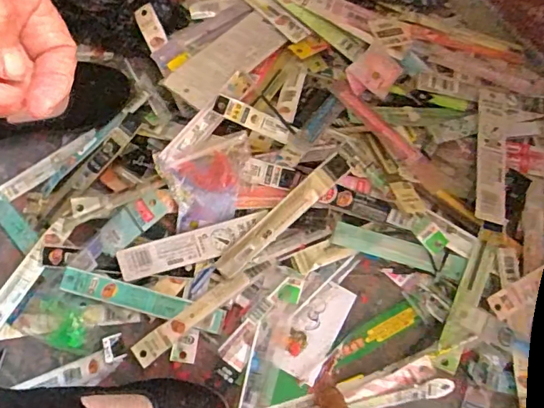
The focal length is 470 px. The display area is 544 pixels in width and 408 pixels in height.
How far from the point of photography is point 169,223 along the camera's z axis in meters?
0.525

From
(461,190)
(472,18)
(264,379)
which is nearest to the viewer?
(264,379)

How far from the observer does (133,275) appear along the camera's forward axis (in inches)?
20.11

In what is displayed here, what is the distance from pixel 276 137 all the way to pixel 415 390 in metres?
0.282

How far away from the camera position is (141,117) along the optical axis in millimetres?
559

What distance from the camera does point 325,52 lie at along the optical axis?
0.574 m

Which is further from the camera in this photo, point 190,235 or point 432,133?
point 432,133

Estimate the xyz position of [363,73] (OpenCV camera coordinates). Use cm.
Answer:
(10.7, -15.2, 54.8)

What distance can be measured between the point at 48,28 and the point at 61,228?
1.232 ft

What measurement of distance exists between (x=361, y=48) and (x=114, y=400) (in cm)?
47.8

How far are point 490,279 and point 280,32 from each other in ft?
1.239

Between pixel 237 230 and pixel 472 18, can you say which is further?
pixel 472 18

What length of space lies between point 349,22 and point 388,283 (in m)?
0.320

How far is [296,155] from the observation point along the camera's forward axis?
1.627 feet

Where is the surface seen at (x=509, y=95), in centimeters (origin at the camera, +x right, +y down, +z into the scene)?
(29.7, -13.6, 58.9)

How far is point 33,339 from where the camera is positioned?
0.519 meters

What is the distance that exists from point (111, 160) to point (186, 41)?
0.168 meters

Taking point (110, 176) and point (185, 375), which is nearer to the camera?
point (185, 375)

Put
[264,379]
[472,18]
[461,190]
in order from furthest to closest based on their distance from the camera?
[472,18], [461,190], [264,379]

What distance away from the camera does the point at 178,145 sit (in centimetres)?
49.5

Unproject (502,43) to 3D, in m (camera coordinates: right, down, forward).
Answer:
(0.303, -0.211, 0.619)

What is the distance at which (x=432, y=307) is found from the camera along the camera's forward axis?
519 millimetres

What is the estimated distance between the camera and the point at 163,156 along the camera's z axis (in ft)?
1.582
